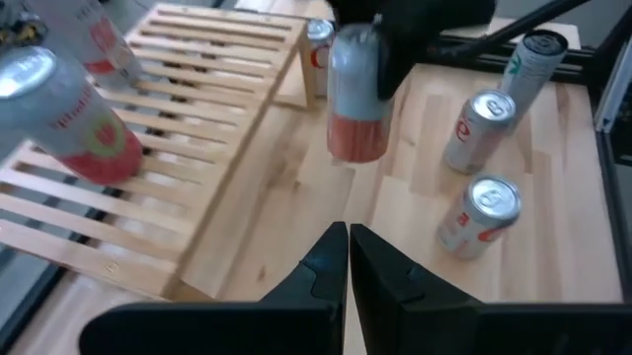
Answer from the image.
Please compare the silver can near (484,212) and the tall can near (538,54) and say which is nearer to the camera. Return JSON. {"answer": "silver can"}
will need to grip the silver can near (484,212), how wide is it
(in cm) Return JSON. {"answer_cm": 6.1}
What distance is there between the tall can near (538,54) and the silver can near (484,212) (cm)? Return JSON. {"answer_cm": 23.5}
